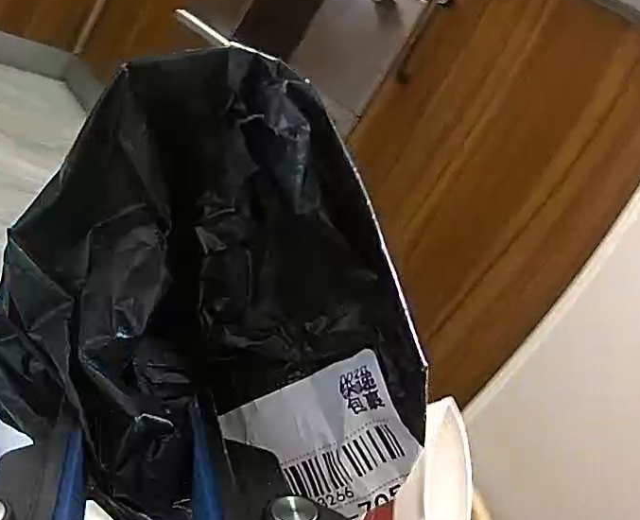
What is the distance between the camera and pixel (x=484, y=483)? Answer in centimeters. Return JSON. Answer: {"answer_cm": 53.8}
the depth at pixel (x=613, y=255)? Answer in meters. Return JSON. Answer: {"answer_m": 0.497}
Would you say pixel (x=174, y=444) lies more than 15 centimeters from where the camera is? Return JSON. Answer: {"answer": false}
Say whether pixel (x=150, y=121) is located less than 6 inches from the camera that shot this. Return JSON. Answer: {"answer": true}
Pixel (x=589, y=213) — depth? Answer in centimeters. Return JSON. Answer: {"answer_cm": 62.0}
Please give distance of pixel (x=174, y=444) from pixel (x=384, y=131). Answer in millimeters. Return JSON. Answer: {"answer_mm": 755}
